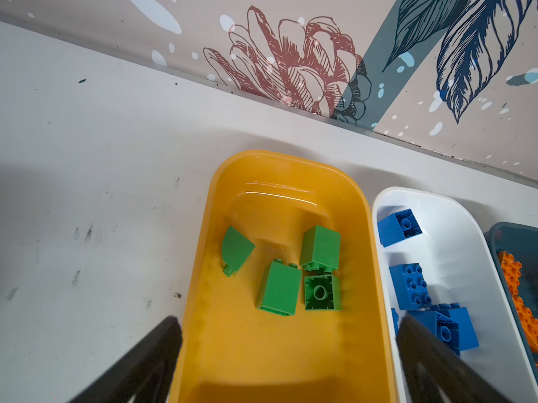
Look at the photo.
- If you spun the picture half a turn, which of the blue brick at pixel (453, 311) or the blue lego at pixel (399, 225) would sit higher in the frame?
- the blue brick
- If you spun the picture half a turn, which of the blue brick at pixel (453, 311) or the blue lego at pixel (399, 225) would sit higher in the frame?
- the blue brick
- Where would you grab the blue lego at pixel (399, 225), its left or right side, to pull it in toward the middle of the image?
- left
- If the gripper must avoid moving toward the blue brick at pixel (453, 311), should it shift right or left in the camera image?
- left
